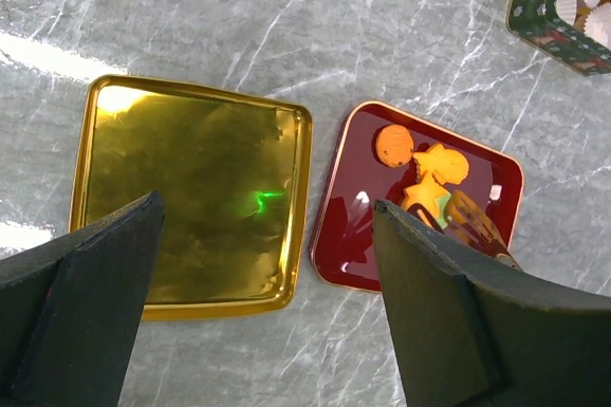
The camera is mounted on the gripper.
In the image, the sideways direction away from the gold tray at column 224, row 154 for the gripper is right.
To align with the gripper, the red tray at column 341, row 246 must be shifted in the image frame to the left.
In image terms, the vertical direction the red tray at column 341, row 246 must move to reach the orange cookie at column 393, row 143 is up.
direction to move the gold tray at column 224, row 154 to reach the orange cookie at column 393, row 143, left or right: right
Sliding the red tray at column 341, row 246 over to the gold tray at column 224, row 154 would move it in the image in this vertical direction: up.
